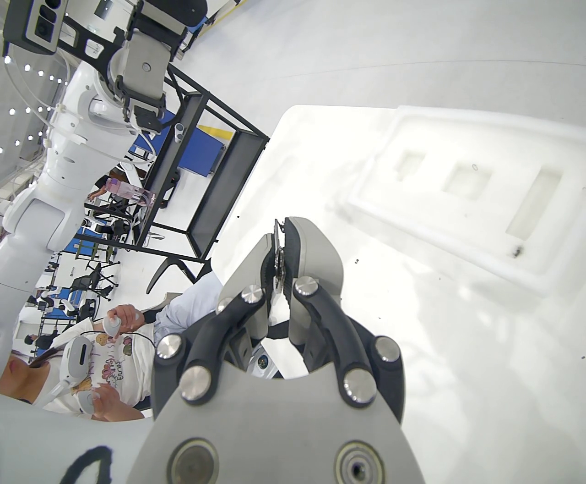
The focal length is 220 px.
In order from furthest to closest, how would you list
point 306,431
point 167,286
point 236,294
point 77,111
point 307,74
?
point 167,286 > point 307,74 > point 77,111 > point 236,294 > point 306,431

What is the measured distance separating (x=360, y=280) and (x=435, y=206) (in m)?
0.179

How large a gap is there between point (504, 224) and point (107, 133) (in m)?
0.601

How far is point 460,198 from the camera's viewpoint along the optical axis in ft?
1.017

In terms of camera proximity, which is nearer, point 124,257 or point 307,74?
point 307,74

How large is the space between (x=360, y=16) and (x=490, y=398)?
2.074 meters

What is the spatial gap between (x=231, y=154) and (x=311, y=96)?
2.428ft

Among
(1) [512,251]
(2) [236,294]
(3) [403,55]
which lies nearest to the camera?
(2) [236,294]

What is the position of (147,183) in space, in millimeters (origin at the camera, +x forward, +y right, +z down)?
(1190, -774, -259)

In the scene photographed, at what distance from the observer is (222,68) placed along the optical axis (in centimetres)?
297.6

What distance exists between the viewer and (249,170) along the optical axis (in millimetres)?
1137

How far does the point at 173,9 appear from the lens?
191 mm

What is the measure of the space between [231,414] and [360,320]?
1.252 feet

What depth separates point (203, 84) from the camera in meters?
3.366

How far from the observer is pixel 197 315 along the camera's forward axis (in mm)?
832

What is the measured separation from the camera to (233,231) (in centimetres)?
72.6

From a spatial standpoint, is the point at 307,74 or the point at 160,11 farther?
the point at 307,74

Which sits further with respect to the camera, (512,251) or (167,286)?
(167,286)

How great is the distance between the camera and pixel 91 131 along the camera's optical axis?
323mm

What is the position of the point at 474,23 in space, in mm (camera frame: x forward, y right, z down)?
(893, 887, -974)

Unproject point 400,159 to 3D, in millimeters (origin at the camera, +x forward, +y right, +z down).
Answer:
(383, 204, -128)

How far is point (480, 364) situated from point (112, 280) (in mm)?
5539

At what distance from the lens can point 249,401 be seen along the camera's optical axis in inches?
2.19
